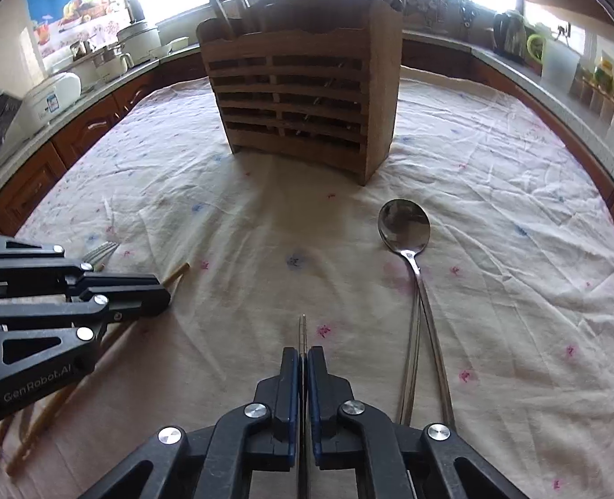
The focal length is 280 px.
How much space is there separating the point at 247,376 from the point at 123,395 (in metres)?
0.076

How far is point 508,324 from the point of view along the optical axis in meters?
0.122

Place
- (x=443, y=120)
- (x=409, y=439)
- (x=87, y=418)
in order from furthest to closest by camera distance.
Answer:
(x=443, y=120) → (x=87, y=418) → (x=409, y=439)

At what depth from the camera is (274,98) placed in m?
0.191

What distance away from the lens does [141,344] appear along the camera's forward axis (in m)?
0.133

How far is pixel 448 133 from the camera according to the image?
264 mm

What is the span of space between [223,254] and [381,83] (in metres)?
0.154

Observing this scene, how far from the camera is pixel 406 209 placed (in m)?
0.166

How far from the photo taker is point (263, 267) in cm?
16.2

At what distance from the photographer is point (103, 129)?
0.872 meters

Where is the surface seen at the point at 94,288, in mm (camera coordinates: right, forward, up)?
(-109, 111, -16)

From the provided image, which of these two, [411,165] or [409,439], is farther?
[411,165]

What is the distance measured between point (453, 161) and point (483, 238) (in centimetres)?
9.7

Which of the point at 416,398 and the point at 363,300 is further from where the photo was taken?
the point at 363,300

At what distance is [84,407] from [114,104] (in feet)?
4.269

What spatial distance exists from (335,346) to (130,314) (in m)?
0.107

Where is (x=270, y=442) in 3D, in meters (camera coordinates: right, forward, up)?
(-0.009, 0.060, -0.050)

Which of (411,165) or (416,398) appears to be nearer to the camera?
(416,398)

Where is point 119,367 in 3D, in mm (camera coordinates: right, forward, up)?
(-109, 124, -65)

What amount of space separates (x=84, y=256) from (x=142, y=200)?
7.5 centimetres

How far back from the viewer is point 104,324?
10.1cm

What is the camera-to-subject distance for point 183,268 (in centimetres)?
16.6

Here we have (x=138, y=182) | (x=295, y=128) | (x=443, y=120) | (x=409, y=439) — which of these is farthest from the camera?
(x=443, y=120)
